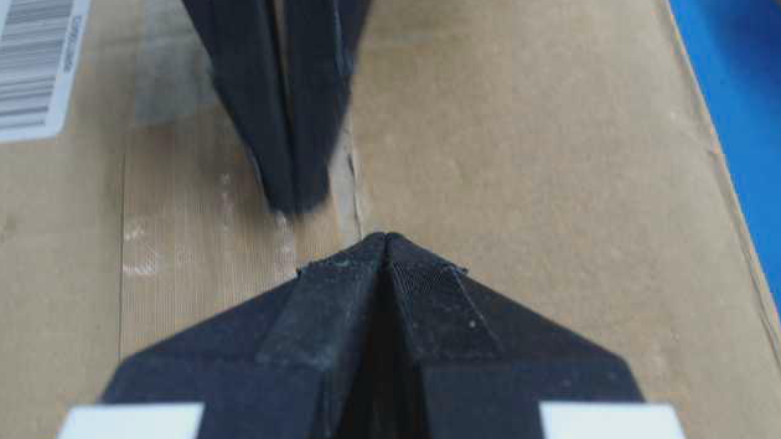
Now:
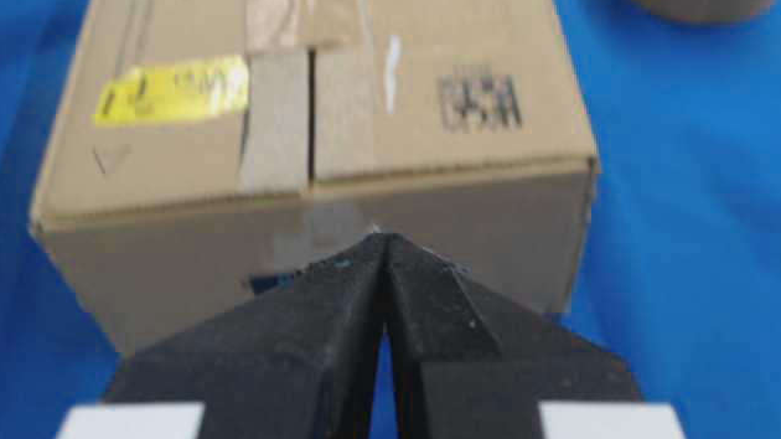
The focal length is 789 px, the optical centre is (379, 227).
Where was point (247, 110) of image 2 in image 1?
out of view
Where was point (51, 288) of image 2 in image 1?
out of view
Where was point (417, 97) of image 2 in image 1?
out of view
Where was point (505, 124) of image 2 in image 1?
out of view
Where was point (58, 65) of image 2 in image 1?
out of view
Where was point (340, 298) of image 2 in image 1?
on the gripper
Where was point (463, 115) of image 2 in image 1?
out of view
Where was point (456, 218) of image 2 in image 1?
out of view
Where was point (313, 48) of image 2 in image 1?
hidden
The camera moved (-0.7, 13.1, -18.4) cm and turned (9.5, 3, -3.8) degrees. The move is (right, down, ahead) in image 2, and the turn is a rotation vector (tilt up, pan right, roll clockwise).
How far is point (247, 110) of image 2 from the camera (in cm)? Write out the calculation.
Match in image 1: out of view, so can't triangulate
Estimated depth ≈ 29.6 cm
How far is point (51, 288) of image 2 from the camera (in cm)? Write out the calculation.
Match in image 1: out of view, so can't triangulate
Estimated depth ≈ 37.1 cm
